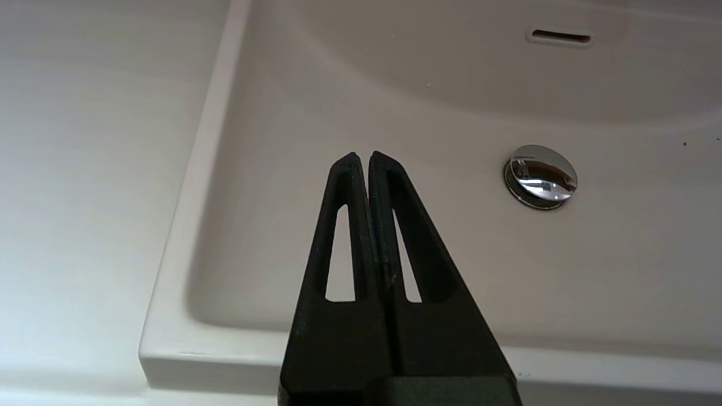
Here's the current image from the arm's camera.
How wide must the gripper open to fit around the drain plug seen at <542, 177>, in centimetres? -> Around 6.2 centimetres across.
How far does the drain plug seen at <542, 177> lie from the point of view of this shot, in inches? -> Maybe 15.6 inches.
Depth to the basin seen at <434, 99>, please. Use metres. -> Somewhere near 0.437 metres.
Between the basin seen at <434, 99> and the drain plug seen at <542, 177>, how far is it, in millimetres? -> Roughly 123 millimetres in a straight line.
